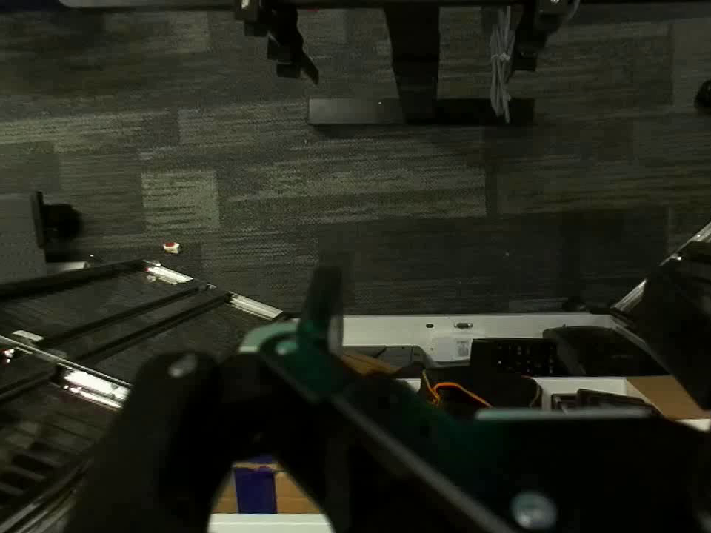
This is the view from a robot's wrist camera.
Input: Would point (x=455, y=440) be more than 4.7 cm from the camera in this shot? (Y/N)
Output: Y.
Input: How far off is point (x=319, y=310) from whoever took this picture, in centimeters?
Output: 13.5
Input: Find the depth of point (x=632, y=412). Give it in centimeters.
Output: 9.4
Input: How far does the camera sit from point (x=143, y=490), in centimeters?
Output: 7.9
